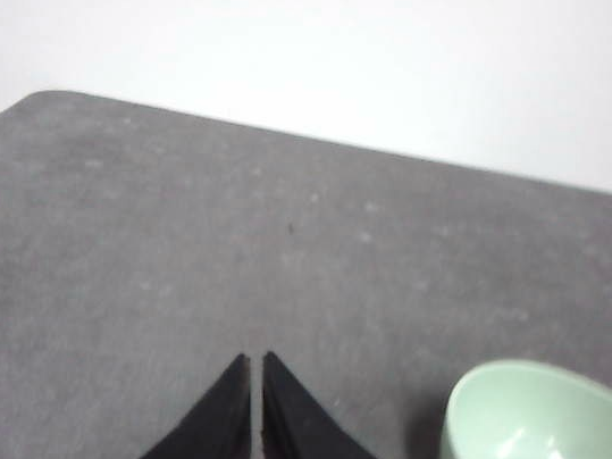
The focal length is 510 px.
**I need to know whether the green bowl at pixel 527,428 is less than 20 in from the hand's fingertips. Format: JSON**
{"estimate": true}

